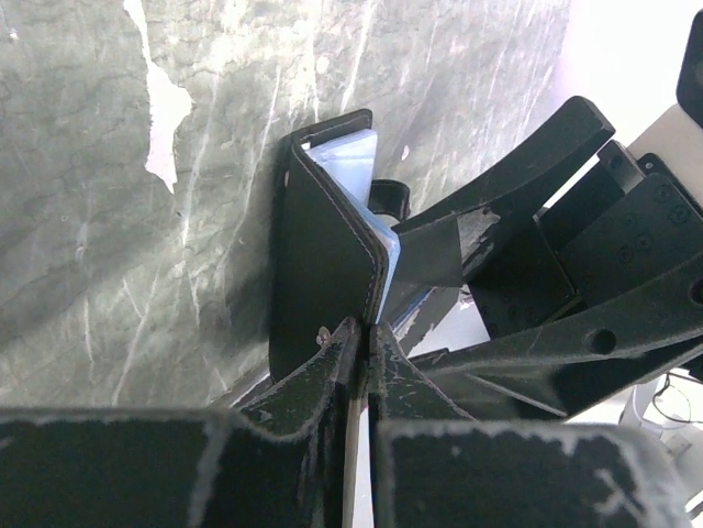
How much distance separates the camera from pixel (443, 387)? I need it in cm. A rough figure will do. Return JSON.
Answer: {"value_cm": 16}
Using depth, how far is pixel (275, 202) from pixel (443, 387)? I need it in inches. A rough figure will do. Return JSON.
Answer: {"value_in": 4}
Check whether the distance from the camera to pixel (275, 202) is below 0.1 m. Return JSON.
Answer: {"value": false}
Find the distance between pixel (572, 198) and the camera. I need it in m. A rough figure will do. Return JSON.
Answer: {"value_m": 0.20}
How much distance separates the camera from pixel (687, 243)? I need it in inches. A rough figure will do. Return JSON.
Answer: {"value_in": 6}
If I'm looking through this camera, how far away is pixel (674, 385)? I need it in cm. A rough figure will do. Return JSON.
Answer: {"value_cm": 79}
